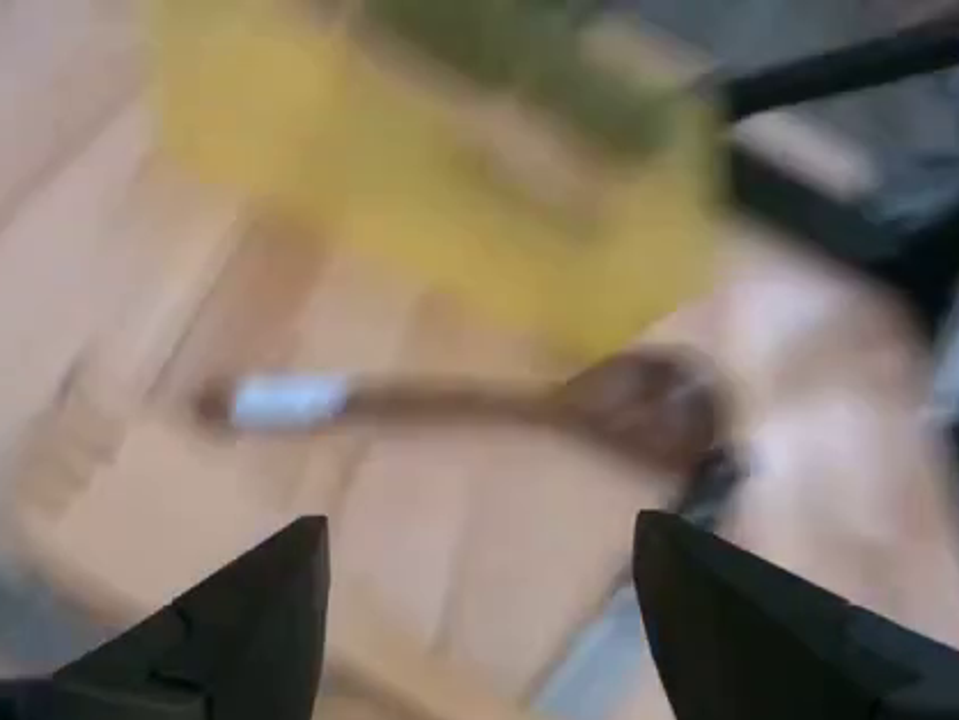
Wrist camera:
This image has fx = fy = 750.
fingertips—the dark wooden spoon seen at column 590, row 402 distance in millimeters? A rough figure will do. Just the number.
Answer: 232
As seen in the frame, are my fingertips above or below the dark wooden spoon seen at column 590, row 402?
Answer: below
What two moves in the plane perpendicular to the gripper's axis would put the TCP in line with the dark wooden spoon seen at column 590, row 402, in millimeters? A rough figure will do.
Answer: right 63 and down 50
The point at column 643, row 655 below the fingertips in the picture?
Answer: yes
